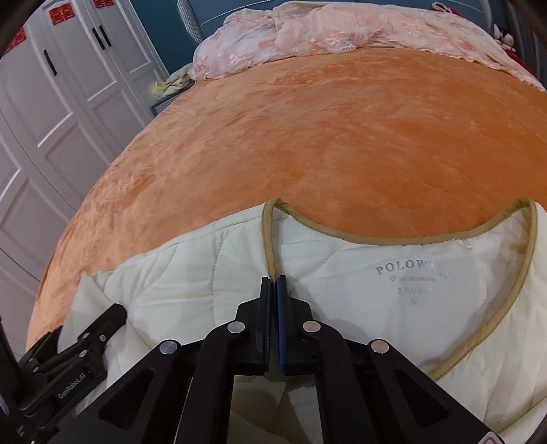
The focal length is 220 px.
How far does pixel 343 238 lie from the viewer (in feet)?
0.41

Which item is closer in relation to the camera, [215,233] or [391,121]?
[215,233]

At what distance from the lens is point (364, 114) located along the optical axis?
218 mm

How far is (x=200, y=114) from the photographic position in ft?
1.35

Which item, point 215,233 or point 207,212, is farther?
point 207,212

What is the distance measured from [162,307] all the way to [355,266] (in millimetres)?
122

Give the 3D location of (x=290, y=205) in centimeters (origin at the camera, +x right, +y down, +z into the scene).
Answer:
(1.2, -1.2, 15.9)

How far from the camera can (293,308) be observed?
3.51 inches

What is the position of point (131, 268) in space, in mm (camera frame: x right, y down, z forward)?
(-118, 38, 151)

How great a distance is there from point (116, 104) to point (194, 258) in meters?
1.40

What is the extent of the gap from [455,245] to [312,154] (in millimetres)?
143

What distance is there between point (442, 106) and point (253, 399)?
0.35m

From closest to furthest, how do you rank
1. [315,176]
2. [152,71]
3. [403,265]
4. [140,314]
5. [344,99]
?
[403,265] → [140,314] → [315,176] → [344,99] → [152,71]

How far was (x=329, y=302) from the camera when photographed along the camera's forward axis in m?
0.10

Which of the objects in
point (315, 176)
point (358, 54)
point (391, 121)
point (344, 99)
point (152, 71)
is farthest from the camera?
point (152, 71)

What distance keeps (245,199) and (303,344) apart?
134 millimetres

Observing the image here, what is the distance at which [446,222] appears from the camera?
111 millimetres

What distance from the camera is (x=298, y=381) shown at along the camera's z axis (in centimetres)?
8.4

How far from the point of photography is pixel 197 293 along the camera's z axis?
0.408 feet

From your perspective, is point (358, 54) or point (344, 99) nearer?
point (344, 99)

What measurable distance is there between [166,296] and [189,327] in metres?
0.03

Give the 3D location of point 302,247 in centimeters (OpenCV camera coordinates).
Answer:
(1.7, 1.5, 12.9)

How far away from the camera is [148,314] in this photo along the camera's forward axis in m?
0.12
